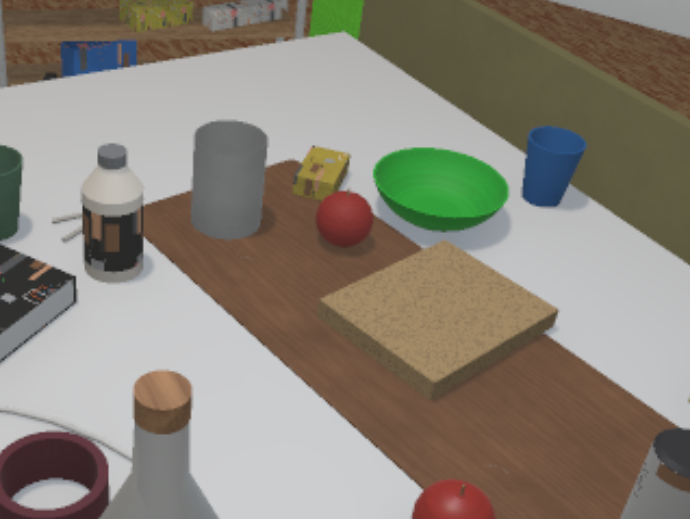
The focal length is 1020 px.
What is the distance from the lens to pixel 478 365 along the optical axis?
1018 mm

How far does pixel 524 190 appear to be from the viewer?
4.330 ft

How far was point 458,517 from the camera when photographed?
0.788m

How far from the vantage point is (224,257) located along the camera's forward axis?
1.134 metres

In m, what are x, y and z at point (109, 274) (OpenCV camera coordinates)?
(-0.249, 0.016, 1.065)

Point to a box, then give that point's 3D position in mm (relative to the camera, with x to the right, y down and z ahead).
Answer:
[320, 172], at (-31, -106, 1259)

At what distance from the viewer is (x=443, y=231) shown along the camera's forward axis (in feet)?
3.980

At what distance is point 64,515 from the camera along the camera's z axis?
0.749m

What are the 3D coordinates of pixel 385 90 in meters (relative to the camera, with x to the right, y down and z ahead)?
(0.059, -0.252, 1.545)

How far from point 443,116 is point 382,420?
658mm

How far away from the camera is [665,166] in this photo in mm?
1290

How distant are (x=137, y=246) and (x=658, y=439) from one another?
21.87 inches

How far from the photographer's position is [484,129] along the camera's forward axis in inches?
58.09

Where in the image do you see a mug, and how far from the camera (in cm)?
(228,179), 111.9 cm
